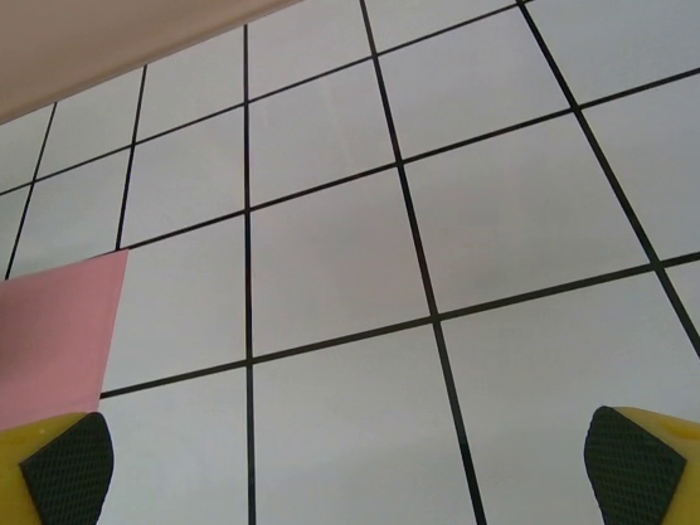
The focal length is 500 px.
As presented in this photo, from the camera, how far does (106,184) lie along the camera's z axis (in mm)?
372

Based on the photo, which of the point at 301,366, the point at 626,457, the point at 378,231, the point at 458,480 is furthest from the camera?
the point at 378,231

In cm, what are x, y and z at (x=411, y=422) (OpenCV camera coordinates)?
(2.7, 7.1, 22.3)

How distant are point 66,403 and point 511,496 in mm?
247

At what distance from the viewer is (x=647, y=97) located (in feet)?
0.860

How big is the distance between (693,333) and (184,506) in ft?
0.782

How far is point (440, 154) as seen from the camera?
28.7 cm

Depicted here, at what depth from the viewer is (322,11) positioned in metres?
0.386

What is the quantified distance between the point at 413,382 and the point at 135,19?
1.331ft

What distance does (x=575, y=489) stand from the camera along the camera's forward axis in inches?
7.58

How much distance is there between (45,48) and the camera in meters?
0.447

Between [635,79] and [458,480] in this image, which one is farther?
[635,79]

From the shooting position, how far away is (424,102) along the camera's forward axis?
1.012ft

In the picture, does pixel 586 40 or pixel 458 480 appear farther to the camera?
pixel 586 40

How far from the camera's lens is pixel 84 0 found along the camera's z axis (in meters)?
0.416

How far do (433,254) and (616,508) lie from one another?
0.584ft

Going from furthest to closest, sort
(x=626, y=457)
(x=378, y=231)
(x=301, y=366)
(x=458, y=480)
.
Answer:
(x=378, y=231)
(x=301, y=366)
(x=458, y=480)
(x=626, y=457)

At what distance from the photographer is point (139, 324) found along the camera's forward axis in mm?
298

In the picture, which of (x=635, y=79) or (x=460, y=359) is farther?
(x=635, y=79)

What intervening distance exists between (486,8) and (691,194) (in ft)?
0.602

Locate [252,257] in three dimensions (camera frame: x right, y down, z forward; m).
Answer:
(-0.058, -0.003, 0.295)

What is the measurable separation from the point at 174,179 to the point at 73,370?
0.142m

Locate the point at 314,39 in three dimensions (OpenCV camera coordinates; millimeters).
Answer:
(-27, -170, 374)
